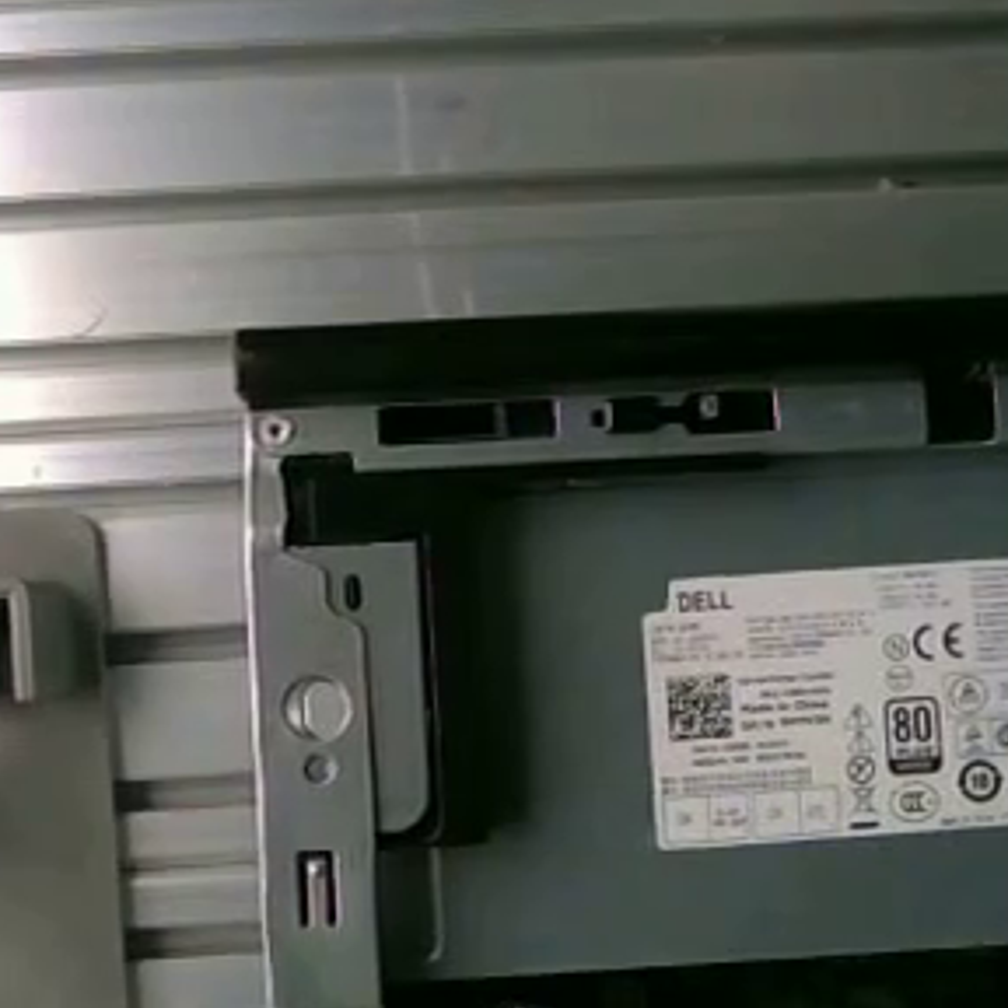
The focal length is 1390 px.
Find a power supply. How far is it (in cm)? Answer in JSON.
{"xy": [810, 754], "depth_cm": 21.9}
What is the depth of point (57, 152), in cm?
37.7
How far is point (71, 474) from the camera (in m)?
0.374
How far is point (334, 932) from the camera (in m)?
0.204
